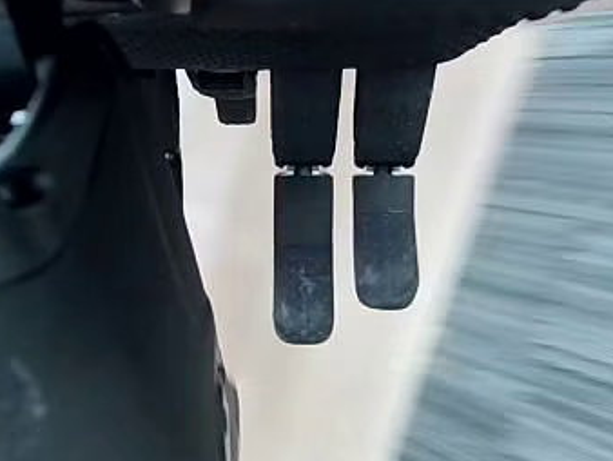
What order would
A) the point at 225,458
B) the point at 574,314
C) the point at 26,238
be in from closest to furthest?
the point at 26,238, the point at 225,458, the point at 574,314

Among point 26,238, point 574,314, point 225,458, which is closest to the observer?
point 26,238

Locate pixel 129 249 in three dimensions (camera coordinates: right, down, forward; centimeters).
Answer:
(-2.0, 0.2, 6.0)

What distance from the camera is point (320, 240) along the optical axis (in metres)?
0.141

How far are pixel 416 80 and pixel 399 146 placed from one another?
0.057ft

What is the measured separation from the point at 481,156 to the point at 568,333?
8.98 inches

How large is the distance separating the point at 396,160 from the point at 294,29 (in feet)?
0.255

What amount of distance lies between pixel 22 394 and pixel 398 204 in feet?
0.327

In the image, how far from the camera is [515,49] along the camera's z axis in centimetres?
68.9

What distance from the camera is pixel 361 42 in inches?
2.75

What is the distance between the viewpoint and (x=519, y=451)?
0.581 m

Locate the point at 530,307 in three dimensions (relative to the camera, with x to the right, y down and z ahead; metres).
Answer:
(0.242, 0.083, 0.607)

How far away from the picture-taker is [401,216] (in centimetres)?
13.9

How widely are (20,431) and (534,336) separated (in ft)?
2.000

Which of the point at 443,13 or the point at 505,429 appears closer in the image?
the point at 443,13

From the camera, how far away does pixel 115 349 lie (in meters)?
0.062

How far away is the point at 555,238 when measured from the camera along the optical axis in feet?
2.001

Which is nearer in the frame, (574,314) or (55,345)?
(55,345)

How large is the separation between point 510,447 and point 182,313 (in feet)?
1.993

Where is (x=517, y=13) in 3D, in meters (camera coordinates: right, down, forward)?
(0.026, -0.026, 0.068)

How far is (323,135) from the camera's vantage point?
14.0 centimetres

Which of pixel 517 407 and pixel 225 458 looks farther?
pixel 517 407

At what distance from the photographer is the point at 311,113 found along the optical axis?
132mm
